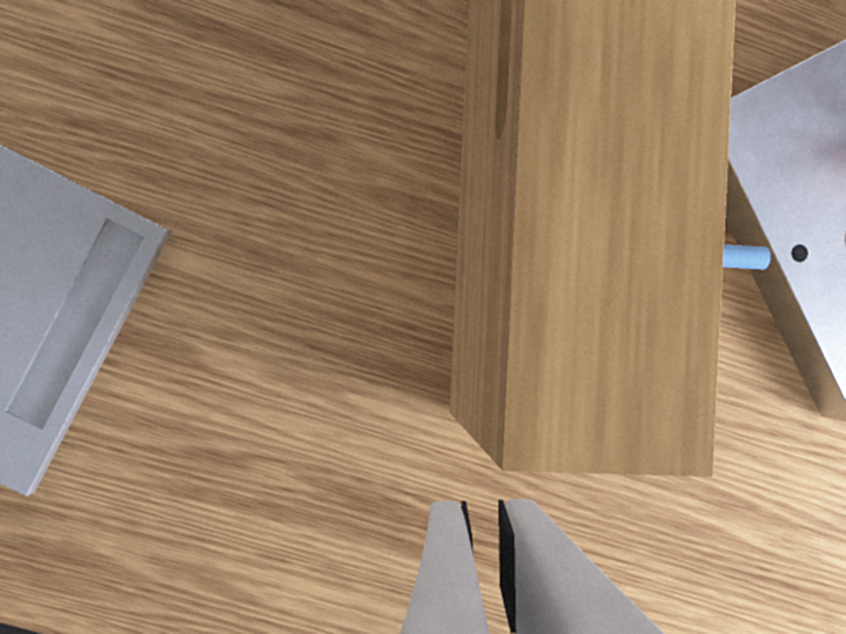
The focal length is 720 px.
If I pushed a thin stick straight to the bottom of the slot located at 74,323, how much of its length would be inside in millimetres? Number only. 3
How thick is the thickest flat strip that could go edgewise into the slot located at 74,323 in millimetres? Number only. 18
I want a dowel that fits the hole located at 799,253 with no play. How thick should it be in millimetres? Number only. 8
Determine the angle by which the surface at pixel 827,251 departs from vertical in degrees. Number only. 90
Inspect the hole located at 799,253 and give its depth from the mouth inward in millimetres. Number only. 9
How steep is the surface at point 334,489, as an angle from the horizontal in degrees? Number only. 0
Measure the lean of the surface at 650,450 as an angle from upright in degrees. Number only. 90
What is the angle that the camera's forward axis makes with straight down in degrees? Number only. 5
